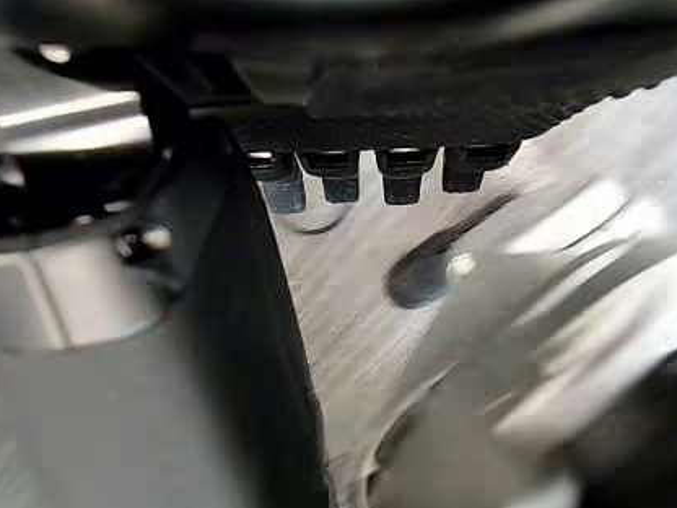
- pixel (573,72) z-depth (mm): 60
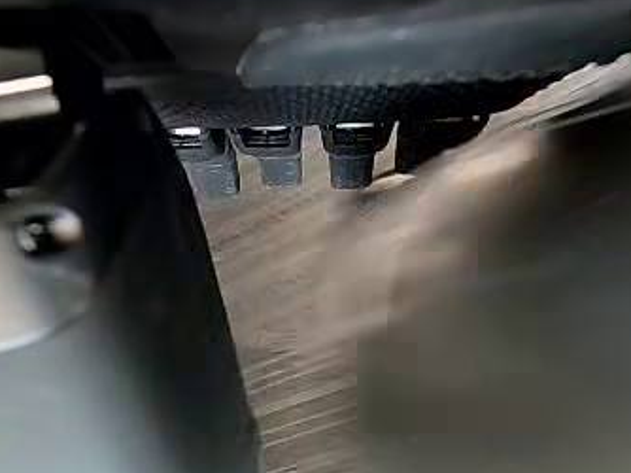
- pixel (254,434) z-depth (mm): 77
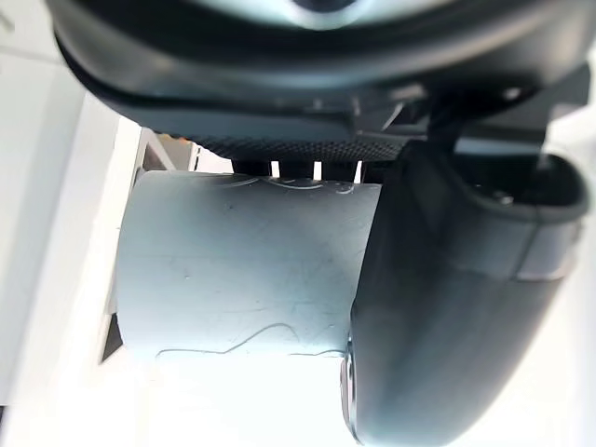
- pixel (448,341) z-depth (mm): 49
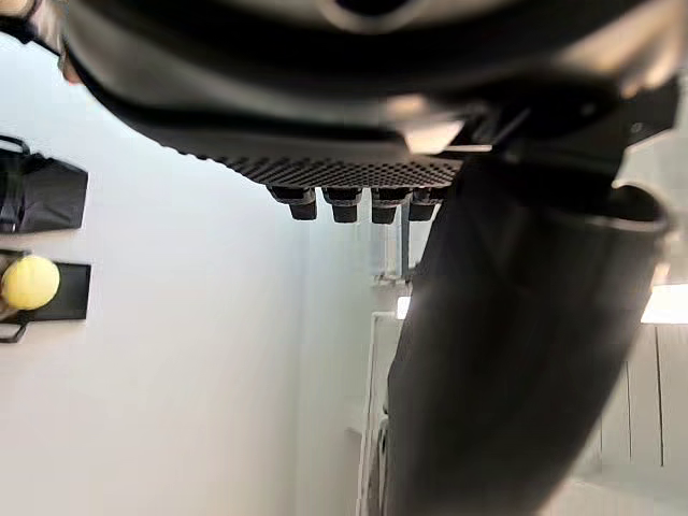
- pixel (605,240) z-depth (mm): 47
